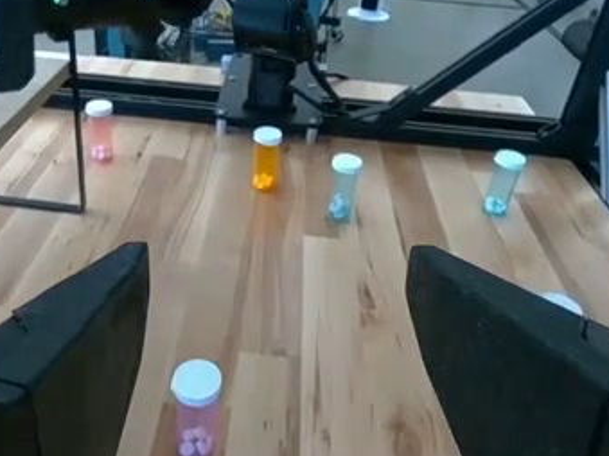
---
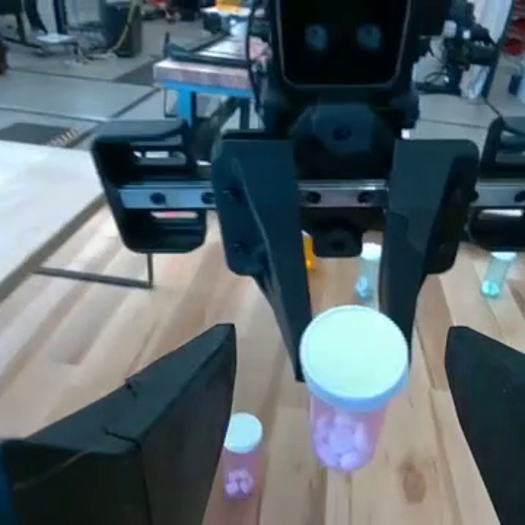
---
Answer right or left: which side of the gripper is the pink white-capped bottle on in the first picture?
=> left
